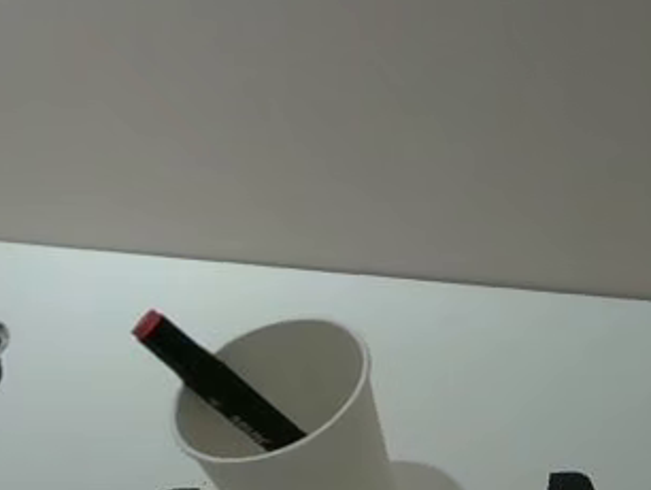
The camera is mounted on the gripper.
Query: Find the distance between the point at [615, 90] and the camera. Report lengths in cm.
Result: It's about 43.1 cm away.
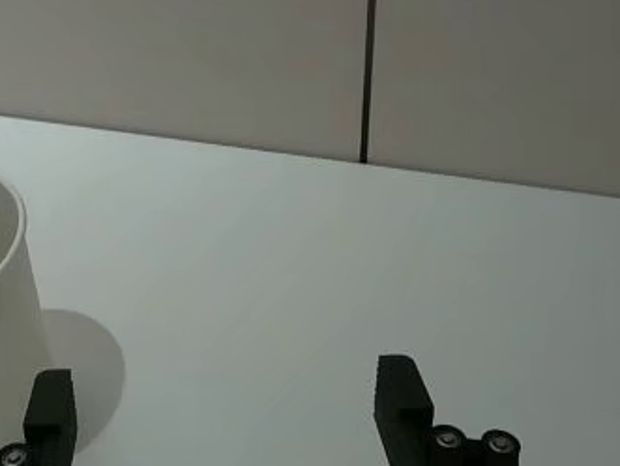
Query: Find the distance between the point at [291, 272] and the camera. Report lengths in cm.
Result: It's about 41.6 cm away.
